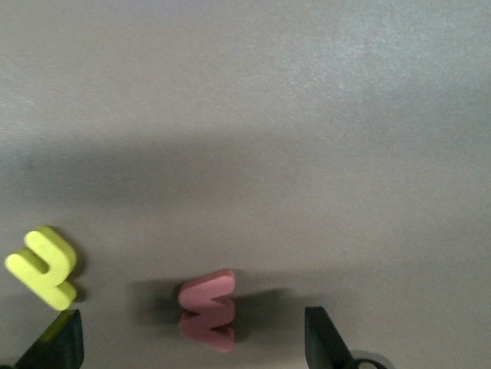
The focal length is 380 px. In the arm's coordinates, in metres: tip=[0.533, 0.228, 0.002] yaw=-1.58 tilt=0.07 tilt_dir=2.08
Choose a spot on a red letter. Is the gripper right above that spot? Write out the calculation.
Red letter: pixel (208, 307)
Going straight down, the gripper lands at: (194, 313)
Error right in the image ~ 0.007 m
Error up in the image ~ 0.003 m
Image right, in the arm's axes = (cos(yaw), sin(yaw)) = (cos(-1.58), sin(-1.58)) = (-0.009, -1.000)
Image up, in the arm's axes = (-sin(yaw), cos(yaw)) = (1.000, -0.009)
Move = error right * image right + error up * image up = 0.007 * (-0.009, -1.000) + 0.003 * (1.000, -0.009) = (0.003, -0.007) m
Target = tip + move = (0.533, 0.228) + (0.003, -0.007) = (0.536, 0.221) m
Distance to move = sqrt(0.003**2 + (-0.007)**2) = 0.008 m
Lined up (within 0.02 m)? 0.008 < 0.02, so yes
